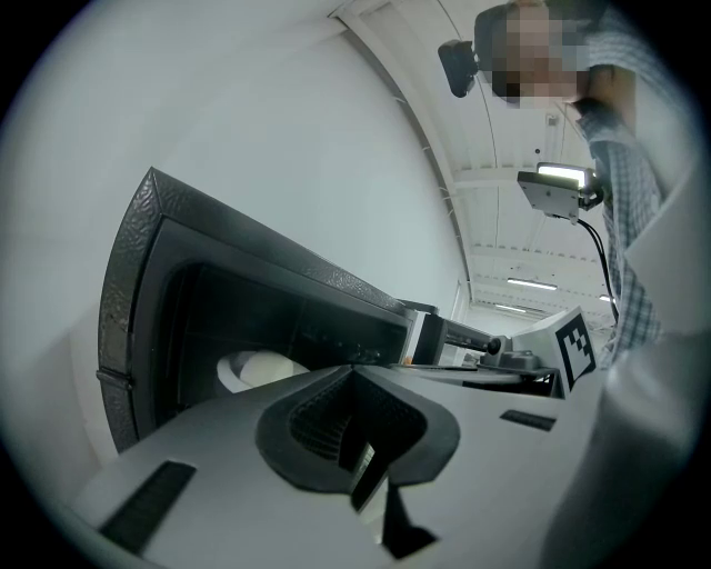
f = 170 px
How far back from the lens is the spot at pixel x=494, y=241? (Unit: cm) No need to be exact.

251 cm, roughly.

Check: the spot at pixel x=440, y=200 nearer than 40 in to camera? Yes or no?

no

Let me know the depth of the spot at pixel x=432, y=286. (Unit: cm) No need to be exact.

I'd estimate 174 cm.

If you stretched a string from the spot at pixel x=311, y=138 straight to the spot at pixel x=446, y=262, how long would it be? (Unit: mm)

Around 2090 mm.

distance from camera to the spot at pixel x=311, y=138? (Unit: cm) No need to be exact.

Somewhere near 55 cm.

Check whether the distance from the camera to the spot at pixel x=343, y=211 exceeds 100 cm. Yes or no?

no

